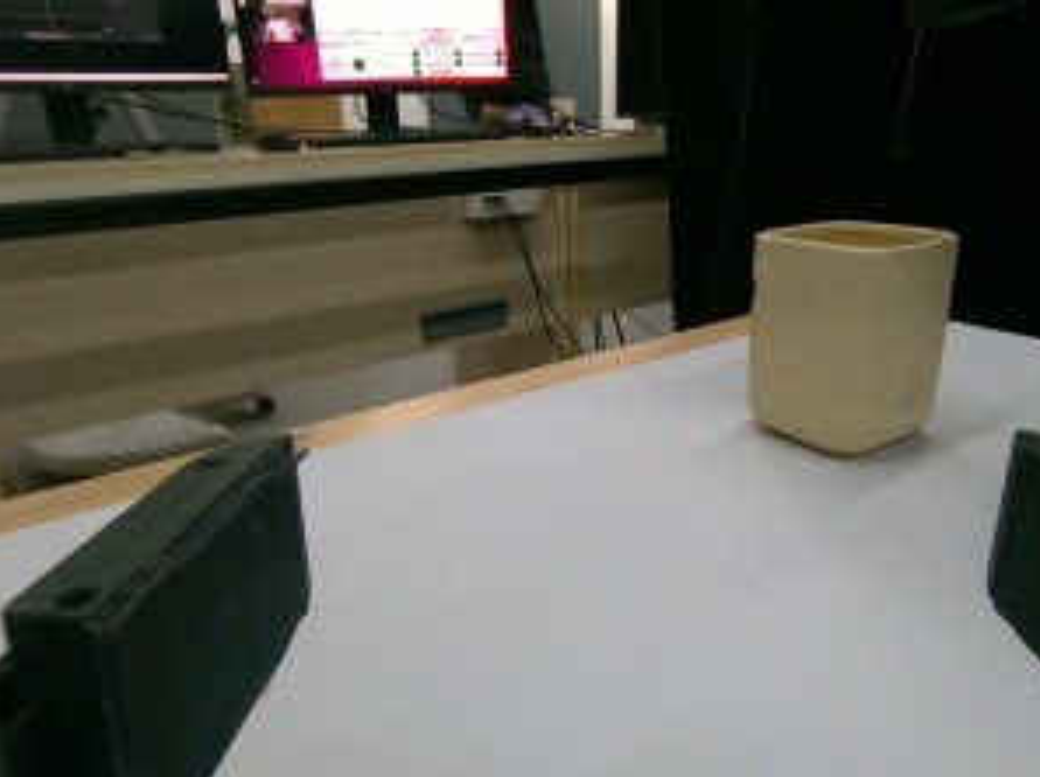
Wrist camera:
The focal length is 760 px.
<question>Before I pick it up, is the cup wider than 7 centimetres? (yes/no)</question>
<answer>yes</answer>
<question>So how far away from us is the cup in this picture (centimeters)?</question>
<answer>approx. 36.7 centimetres</answer>
